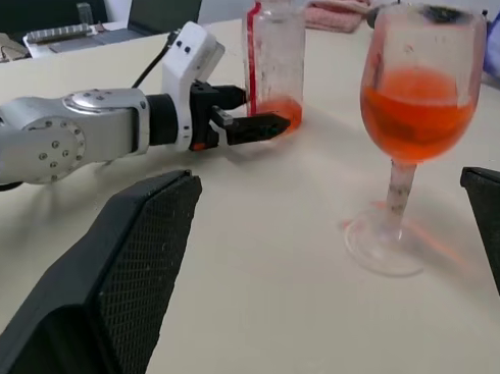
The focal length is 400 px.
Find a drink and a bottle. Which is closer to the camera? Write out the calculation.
Drink: at (413, 116), depth ≈ 22.2 cm
Bottle: at (273, 24), depth ≈ 36.1 cm
Comparison: 22.2 < 36.1
Closer: drink
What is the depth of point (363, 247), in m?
0.299
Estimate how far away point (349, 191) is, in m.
0.356
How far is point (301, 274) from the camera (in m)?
0.277
